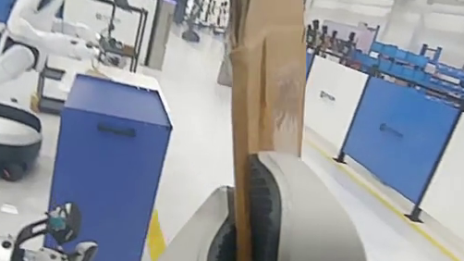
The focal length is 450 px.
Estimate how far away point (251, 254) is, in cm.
11.8
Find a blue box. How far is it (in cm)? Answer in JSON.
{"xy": [116, 129], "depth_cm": 165.1}
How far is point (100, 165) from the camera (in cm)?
167.6
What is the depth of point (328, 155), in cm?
584.1
